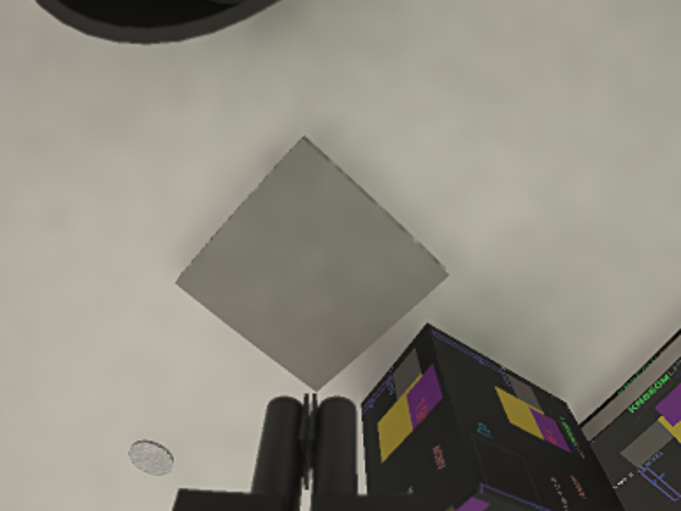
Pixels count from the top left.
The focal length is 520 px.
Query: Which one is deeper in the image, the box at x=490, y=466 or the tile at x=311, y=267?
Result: The tile.
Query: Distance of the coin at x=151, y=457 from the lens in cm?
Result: 21.9 cm.
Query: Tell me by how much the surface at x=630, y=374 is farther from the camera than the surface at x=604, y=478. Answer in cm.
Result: 4.4 cm.
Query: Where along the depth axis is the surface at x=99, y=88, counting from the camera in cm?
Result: 15.9 cm.
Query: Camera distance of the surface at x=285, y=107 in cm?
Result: 16.4 cm.
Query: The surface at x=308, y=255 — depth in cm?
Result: 17.5 cm.
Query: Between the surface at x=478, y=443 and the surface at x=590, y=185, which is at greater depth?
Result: The surface at x=590, y=185.
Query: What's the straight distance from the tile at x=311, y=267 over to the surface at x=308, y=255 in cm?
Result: 0.5 cm.
